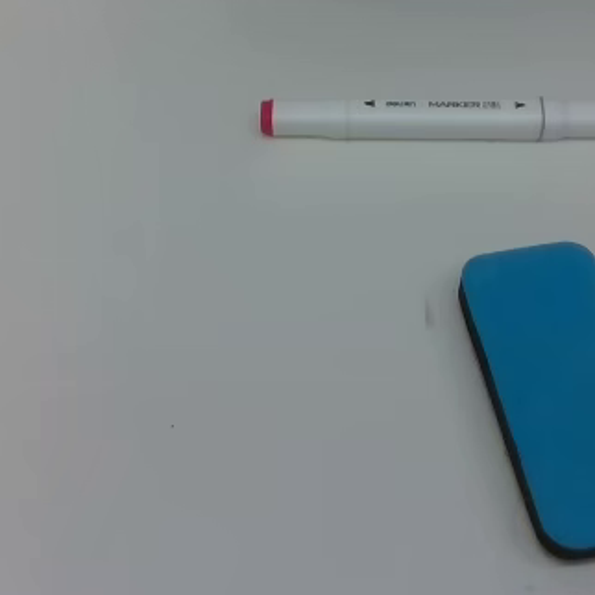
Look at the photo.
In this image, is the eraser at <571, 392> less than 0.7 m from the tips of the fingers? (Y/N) Y
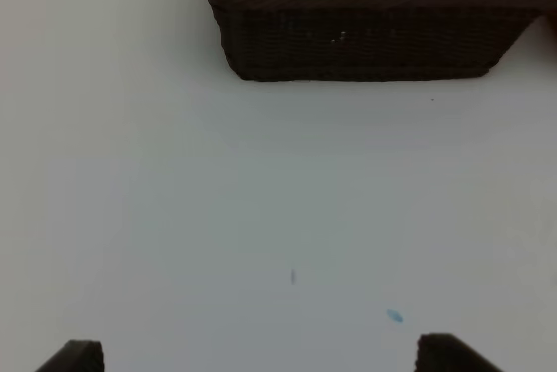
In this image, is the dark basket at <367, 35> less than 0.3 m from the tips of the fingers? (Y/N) N
